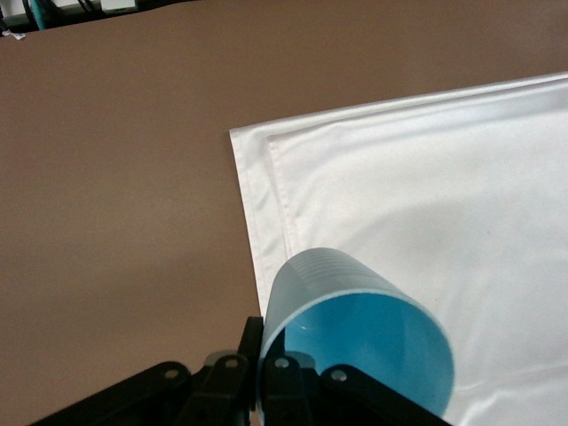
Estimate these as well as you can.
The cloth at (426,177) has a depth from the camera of 0.407 m.
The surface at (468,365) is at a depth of 0.422 m.
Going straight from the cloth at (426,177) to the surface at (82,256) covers 0.421 m.
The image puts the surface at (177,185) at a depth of 0.406 m.
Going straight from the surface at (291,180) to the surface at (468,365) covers 0.316 m.
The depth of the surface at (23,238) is 0.408 m.
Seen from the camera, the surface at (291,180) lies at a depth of 0.403 m.
